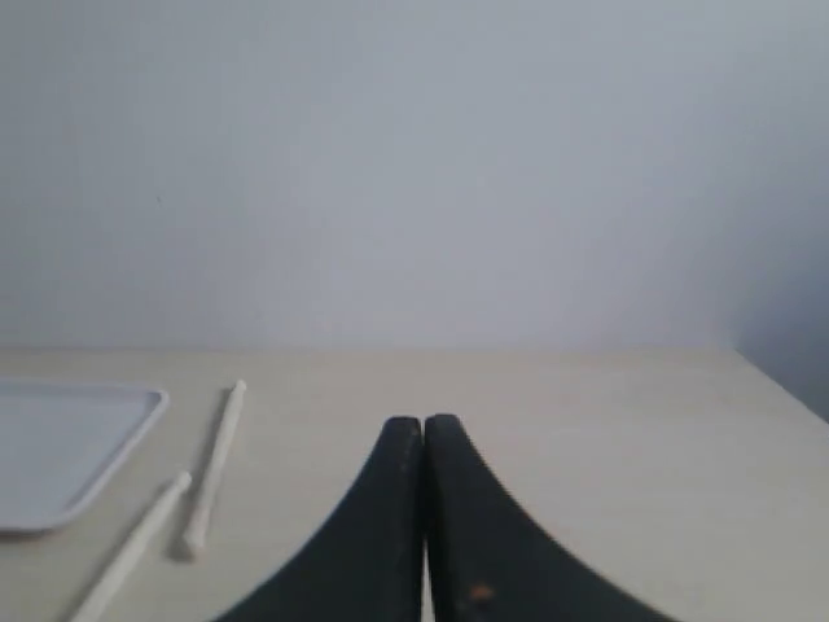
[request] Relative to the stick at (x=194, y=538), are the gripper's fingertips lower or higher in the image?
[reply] higher
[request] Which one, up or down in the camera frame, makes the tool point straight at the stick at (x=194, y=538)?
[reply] down
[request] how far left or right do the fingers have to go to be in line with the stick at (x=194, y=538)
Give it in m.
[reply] left: 0.14 metres
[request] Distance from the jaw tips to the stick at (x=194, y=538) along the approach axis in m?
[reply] 0.24 metres
